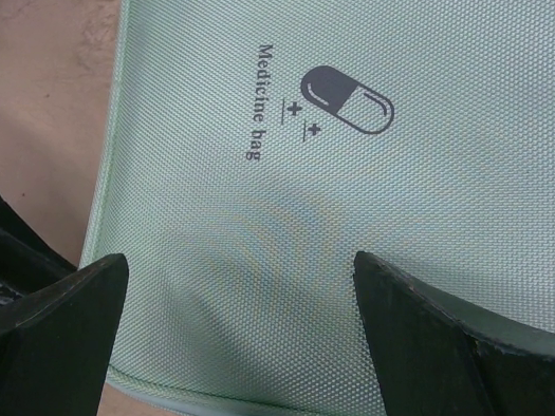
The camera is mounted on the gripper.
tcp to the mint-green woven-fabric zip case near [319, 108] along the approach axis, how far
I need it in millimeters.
Something like 57 mm.
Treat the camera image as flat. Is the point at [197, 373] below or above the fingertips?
In the camera image, the point at [197, 373] is below the fingertips.
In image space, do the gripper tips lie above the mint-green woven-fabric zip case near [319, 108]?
No.
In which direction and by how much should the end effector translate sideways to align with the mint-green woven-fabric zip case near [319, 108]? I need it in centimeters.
Maybe 3.3 cm right.
